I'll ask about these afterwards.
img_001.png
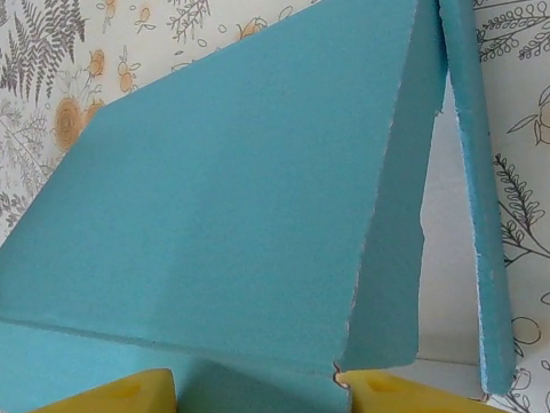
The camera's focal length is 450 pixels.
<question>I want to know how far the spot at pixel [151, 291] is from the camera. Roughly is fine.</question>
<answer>Its depth is about 11 centimetres.</answer>
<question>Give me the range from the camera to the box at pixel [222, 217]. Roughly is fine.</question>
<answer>Roughly 12 centimetres from the viewpoint.</answer>
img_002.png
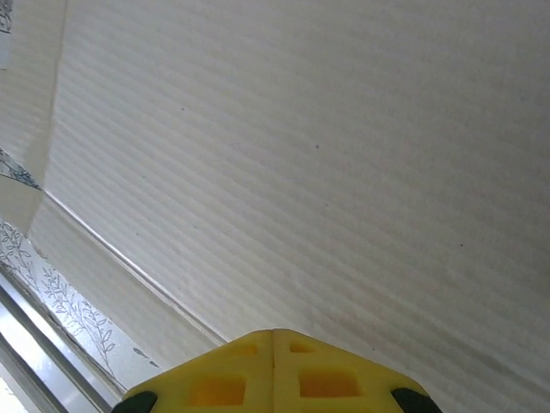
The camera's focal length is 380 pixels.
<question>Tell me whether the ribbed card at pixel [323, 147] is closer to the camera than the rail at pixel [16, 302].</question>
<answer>yes</answer>
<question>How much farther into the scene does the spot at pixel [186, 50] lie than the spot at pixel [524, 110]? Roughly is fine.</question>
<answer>Just about 4 centimetres.</answer>
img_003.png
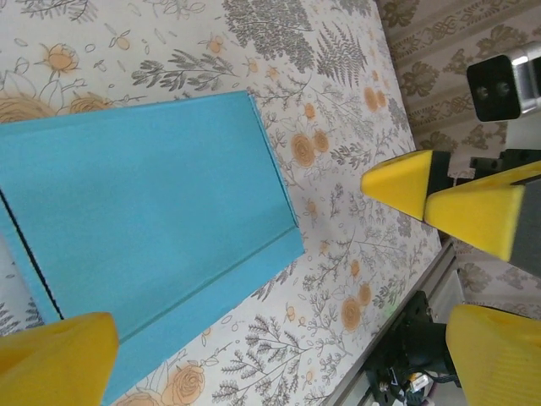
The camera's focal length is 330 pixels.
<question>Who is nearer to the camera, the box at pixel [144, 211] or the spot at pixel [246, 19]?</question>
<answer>The box at pixel [144, 211] is nearer the lens.</answer>
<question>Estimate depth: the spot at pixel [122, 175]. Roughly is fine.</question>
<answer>The depth is 20 centimetres.</answer>
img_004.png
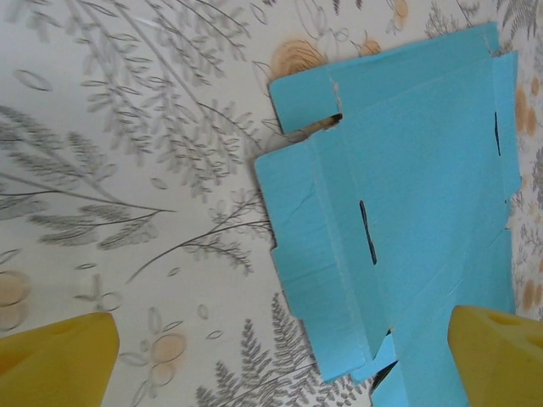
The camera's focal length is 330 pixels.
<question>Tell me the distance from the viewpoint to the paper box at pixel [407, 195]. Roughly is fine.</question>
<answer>21 centimetres, roughly.</answer>
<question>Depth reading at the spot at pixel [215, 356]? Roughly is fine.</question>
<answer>It's about 14 centimetres away.</answer>
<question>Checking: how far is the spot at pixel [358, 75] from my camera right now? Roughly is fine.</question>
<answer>Somewhere near 18 centimetres.</answer>
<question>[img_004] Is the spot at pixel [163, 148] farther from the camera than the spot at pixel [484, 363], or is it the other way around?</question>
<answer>The spot at pixel [163, 148] lies farther out.</answer>
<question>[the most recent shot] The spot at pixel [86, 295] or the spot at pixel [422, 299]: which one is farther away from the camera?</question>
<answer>Farther: the spot at pixel [422, 299]</answer>
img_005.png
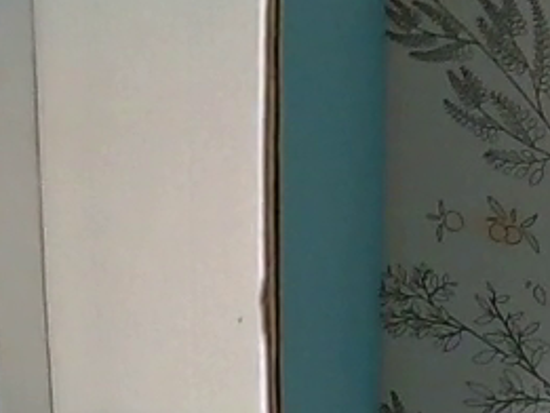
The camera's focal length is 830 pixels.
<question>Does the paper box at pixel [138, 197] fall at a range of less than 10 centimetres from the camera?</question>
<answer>no</answer>
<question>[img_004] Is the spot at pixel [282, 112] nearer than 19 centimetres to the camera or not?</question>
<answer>yes</answer>
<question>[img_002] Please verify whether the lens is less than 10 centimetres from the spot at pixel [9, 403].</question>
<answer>no</answer>
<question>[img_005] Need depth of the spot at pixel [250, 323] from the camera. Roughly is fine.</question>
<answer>Looks like 25 centimetres.</answer>
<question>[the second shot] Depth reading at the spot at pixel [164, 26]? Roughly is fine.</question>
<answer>The spot at pixel [164, 26] sits about 11 centimetres away.</answer>
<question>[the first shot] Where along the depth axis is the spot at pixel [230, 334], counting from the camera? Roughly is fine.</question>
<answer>It's roughly 9 centimetres from the lens.</answer>
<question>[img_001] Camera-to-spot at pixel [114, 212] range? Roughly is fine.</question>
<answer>It's 15 centimetres away.</answer>
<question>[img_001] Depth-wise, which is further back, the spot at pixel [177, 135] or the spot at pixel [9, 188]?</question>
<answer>The spot at pixel [9, 188], by depth.</answer>
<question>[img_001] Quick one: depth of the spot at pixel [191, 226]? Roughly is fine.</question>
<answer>12 centimetres or so.</answer>
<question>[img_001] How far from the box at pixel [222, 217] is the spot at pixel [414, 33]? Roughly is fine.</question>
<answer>Straight line: 7 centimetres.</answer>
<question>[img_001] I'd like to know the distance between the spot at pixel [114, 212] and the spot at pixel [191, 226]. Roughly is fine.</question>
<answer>Best guess: 5 centimetres.</answer>
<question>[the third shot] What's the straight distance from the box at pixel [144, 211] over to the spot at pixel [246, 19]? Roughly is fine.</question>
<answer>It comes to 25 centimetres.</answer>
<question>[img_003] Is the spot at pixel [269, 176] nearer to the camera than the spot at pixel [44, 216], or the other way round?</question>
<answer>The spot at pixel [44, 216] is the nearer one.</answer>
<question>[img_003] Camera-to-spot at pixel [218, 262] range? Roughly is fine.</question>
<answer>Approximately 24 centimetres.</answer>
